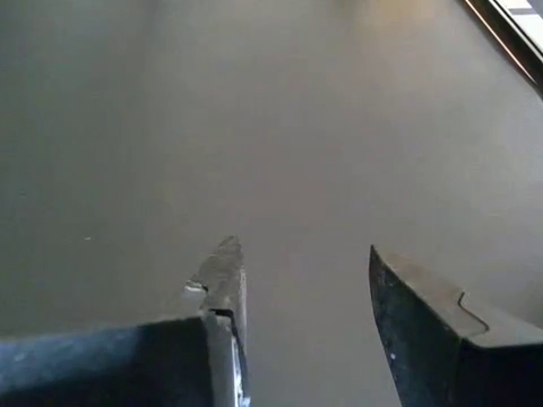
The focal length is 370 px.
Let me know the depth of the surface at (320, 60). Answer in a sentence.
The estimated depth of the surface at (320, 60) from the camera is 39.4 centimetres.
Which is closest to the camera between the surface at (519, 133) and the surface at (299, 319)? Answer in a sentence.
The nearer to the camera, of the surface at (519, 133) and the surface at (299, 319), is the surface at (299, 319).
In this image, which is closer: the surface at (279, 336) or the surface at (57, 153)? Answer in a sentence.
Comparing the surface at (279, 336) and the surface at (57, 153), the smaller distance from the camera belongs to the surface at (279, 336).
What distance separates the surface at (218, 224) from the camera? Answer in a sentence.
In camera coordinates, the surface at (218, 224) has a depth of 28.3 centimetres.
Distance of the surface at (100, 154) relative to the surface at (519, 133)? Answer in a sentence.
The 3D distance between the surface at (519, 133) and the surface at (100, 154) comes to 42.0 centimetres.
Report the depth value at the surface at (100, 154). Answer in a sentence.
The range from the camera to the surface at (100, 154) is 29.8 centimetres.
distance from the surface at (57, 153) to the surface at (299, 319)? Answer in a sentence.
A string stretched from the surface at (57, 153) to the surface at (299, 319) would measure 22.5 centimetres.
